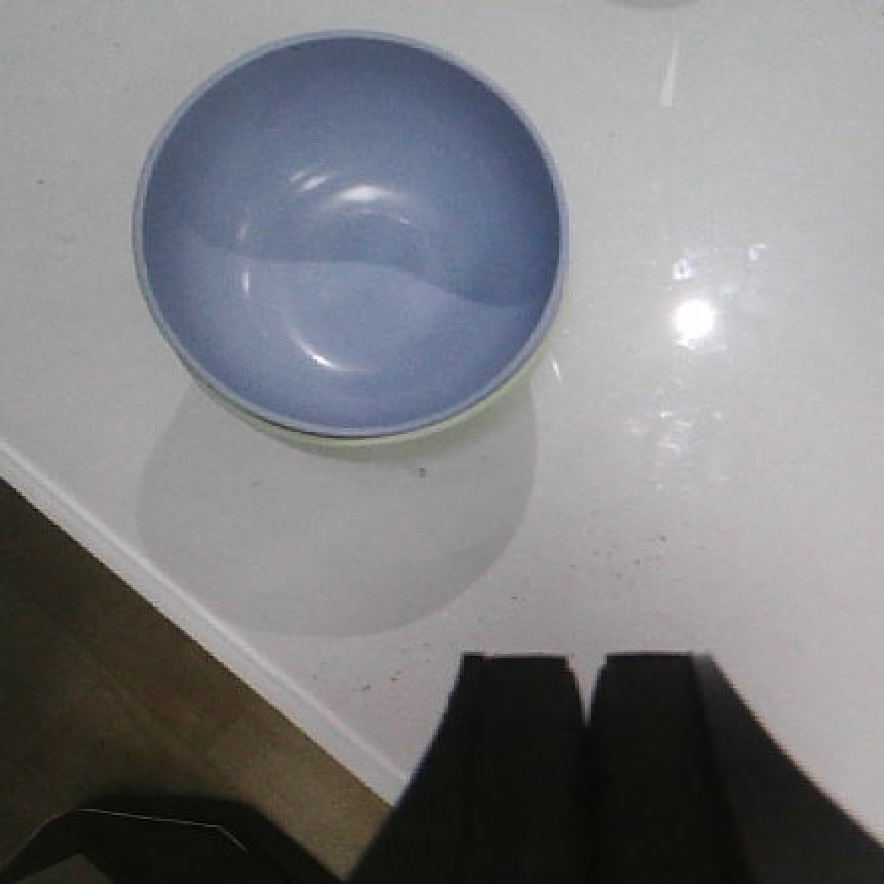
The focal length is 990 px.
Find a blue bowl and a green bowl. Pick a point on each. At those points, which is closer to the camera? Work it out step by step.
Blue bowl: pixel (352, 229), depth ≈ 37.3 cm
Green bowl: pixel (457, 420), depth ≈ 31.3 cm
Comparison: 31.3 < 37.3
Closer to the camera: green bowl
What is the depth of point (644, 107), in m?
0.436
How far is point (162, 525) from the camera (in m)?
0.354
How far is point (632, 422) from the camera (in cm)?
37.4
